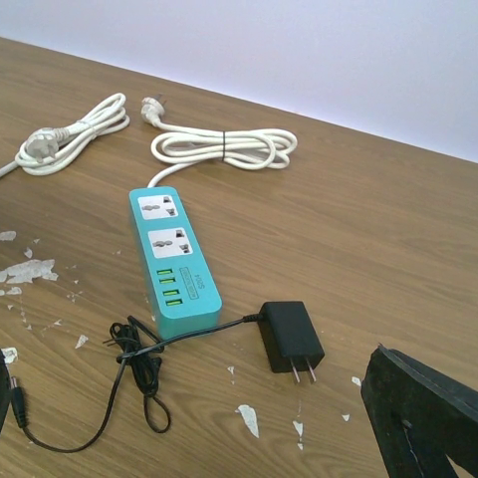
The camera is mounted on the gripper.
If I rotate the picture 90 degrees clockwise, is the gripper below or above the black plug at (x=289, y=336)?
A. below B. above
B
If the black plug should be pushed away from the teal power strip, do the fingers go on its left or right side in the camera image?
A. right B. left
B
